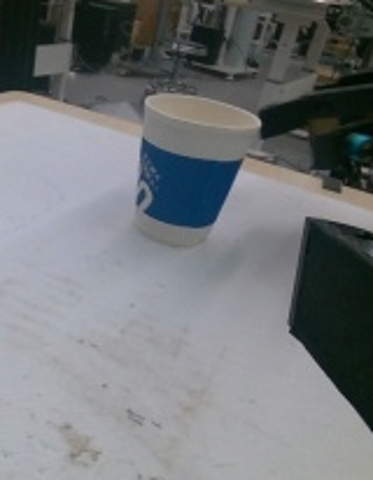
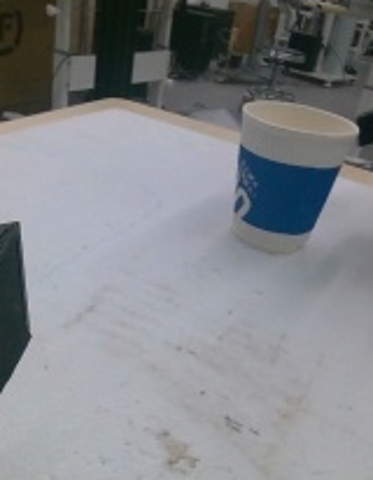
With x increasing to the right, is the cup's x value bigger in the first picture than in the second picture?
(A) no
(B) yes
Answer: A
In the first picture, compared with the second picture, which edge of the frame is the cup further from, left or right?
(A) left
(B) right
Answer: B
